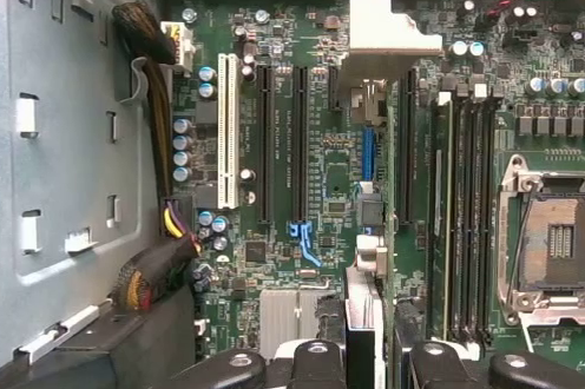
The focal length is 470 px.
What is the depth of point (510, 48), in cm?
27.3
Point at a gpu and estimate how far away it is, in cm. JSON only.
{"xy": [365, 343], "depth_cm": 12.7}
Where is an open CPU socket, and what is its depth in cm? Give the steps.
Location: (559, 237)
Opposite edges: (560, 172), (560, 321)
Size in pixels = 321 − 172 = 149 px
Physical size ≈ 8.7 cm
Depth = focal length × physical size ÷ size in pixels = 470 × 8.7 ÷ 149 = 27.4 cm
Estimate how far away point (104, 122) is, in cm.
20.3
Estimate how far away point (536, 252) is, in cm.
27.6
